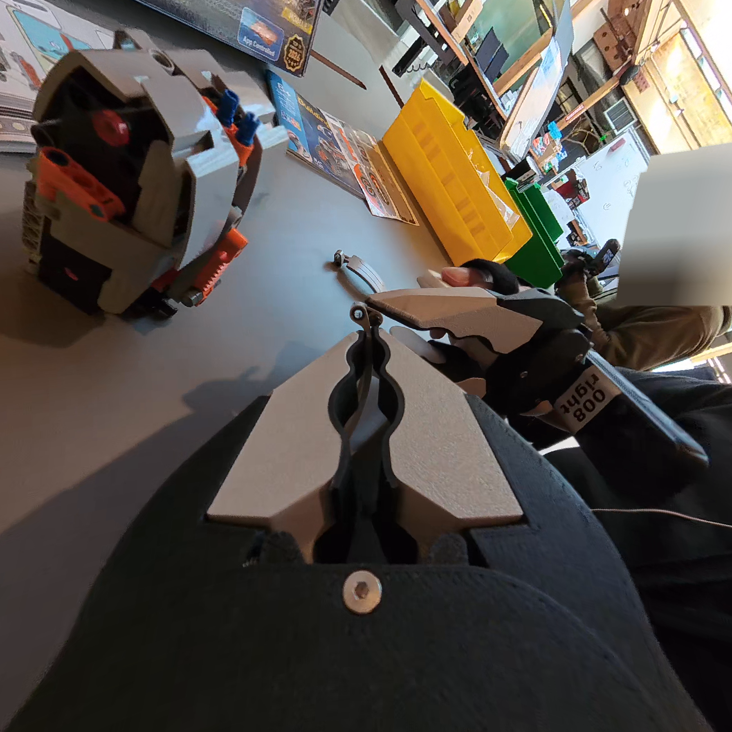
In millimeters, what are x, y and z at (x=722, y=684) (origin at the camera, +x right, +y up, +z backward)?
(184, -163, -168)

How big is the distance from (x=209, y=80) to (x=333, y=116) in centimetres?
42.5

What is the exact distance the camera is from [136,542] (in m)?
0.06

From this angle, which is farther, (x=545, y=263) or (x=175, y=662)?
(x=545, y=263)

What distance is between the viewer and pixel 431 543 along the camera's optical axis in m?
0.07

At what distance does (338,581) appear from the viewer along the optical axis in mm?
52

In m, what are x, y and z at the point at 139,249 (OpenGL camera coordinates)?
(-0.085, 0.044, -0.125)

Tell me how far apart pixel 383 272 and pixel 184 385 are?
266 millimetres

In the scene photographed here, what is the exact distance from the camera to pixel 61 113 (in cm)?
10.3

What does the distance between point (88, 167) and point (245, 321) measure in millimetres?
123

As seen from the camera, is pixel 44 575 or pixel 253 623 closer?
pixel 253 623

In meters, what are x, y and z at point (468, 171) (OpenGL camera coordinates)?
(0.157, 0.299, -0.495)

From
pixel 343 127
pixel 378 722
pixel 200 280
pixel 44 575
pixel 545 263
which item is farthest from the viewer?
pixel 545 263

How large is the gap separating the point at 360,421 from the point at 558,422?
0.466 feet

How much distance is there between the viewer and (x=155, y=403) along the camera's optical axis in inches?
6.67

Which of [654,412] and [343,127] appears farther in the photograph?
[343,127]

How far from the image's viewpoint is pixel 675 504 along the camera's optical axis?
0.24 meters

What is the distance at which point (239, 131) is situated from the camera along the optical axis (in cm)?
11.3

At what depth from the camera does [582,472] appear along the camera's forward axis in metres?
0.29

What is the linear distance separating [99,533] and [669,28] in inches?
330.41

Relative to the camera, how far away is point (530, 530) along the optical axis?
6.2 cm

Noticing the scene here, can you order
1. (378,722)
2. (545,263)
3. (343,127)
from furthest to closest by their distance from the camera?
(545,263), (343,127), (378,722)

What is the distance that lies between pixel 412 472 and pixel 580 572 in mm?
33
